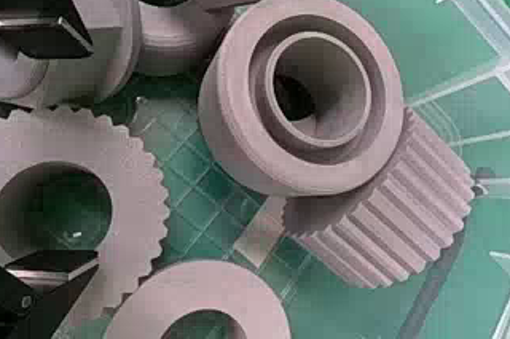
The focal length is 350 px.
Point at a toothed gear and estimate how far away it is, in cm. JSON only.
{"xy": [376, 231], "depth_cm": 16.6}
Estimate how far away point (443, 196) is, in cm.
17.2
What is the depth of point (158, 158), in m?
0.232
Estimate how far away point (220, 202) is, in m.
0.240
